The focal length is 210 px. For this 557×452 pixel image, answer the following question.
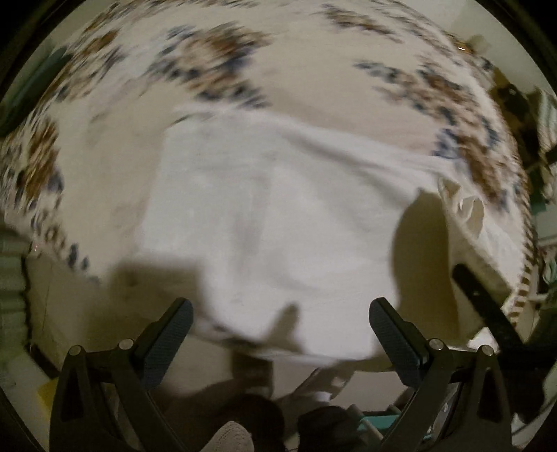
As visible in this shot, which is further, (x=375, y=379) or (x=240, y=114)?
(x=375, y=379)

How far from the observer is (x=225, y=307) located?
177 mm

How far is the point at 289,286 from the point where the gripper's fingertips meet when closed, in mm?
51

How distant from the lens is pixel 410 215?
20.3 cm

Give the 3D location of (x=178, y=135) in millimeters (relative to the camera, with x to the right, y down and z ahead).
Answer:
(-100, -99, 178)

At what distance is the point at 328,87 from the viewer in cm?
20.1

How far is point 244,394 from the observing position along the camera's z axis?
0.514 metres

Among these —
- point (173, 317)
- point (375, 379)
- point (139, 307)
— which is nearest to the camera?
point (173, 317)

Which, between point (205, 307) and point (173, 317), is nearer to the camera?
point (173, 317)

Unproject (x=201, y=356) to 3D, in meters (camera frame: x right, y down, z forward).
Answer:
(-0.224, 0.353, 0.514)

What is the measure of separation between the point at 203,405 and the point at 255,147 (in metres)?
0.748

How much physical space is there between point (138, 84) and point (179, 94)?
77 millimetres

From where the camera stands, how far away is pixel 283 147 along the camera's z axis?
189mm

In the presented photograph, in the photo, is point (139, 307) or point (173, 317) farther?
point (139, 307)

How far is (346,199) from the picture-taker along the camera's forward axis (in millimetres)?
195

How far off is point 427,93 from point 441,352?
0.380m

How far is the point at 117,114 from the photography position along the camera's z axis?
0.169m

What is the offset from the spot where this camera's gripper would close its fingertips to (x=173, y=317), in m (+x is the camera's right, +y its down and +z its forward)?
(-0.047, 0.002, -0.050)

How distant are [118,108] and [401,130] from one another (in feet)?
1.150

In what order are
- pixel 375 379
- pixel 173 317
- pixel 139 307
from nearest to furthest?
pixel 173 317
pixel 139 307
pixel 375 379

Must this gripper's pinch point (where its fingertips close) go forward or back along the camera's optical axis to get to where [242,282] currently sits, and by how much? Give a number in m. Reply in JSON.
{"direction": "forward", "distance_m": 0.048}

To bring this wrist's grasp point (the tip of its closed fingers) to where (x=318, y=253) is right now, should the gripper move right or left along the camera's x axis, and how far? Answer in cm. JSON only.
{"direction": "right", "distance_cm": 3.5}

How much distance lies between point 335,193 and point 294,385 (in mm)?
609

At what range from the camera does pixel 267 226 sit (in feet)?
0.607

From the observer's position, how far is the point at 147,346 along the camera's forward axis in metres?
0.060

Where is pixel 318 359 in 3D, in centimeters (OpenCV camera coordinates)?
(3.9, 12.5, 18.5)

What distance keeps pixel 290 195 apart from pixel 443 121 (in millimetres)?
286
